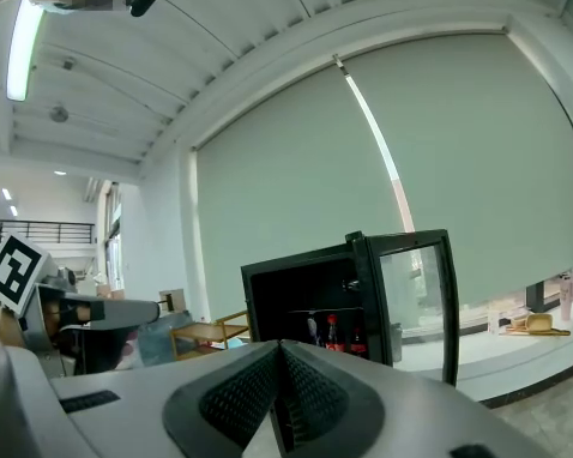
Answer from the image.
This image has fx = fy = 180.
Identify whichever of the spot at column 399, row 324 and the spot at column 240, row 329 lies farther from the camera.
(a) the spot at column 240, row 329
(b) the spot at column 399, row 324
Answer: (a)
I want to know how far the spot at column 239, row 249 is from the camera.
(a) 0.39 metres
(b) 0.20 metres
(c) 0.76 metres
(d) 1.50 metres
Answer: (d)
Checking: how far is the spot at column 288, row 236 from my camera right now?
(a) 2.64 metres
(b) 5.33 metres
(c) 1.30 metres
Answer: (c)
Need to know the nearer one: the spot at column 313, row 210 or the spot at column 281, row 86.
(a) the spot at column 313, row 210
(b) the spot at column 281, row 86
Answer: (a)
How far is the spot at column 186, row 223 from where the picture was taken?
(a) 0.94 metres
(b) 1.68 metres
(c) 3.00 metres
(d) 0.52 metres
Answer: (b)
